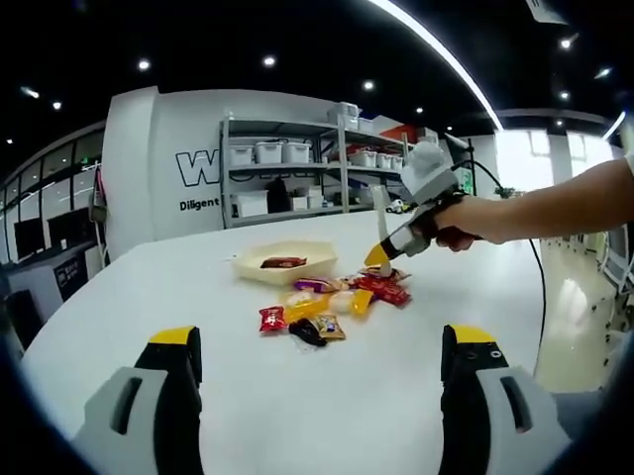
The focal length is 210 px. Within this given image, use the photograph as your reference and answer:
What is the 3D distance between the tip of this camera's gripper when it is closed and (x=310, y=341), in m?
0.084

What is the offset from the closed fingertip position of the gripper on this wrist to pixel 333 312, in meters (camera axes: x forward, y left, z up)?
(0.116, -0.017, -0.040)

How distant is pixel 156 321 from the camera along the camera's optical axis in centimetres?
20.8

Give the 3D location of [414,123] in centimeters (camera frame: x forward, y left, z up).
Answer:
(416.1, -226.7, 276.5)

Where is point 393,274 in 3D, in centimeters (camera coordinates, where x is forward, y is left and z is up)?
(31.4, -11.5, -5.9)

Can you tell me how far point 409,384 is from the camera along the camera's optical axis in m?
0.126

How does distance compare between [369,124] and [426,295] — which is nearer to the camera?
[426,295]

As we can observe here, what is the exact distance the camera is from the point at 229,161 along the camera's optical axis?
1997mm

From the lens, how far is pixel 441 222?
8.85 inches

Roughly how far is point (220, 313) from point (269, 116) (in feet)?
10.286

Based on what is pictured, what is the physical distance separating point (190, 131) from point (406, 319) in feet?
9.785

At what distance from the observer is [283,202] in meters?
2.679

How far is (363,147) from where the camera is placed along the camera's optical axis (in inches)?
133.30

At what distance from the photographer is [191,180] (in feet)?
7.264

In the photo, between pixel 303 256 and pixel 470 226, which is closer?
pixel 470 226

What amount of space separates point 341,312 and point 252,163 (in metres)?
2.307

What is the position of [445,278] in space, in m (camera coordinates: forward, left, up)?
(0.310, -0.214, -0.071)

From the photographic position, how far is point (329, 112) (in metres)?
2.832

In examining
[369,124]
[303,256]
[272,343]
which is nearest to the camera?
[272,343]

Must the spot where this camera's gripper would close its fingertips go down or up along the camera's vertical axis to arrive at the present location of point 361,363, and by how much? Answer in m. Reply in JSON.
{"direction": "down", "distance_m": 0.063}

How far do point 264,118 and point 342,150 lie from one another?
1082 millimetres

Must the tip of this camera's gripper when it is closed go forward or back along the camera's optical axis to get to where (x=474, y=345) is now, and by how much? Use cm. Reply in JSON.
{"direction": "back", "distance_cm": 5.6}

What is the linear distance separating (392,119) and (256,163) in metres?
3.417

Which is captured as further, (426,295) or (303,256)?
(303,256)

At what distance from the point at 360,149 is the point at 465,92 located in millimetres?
2589

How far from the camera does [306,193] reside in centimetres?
275.7

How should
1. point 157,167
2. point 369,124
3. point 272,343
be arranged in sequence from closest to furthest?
point 272,343
point 157,167
point 369,124
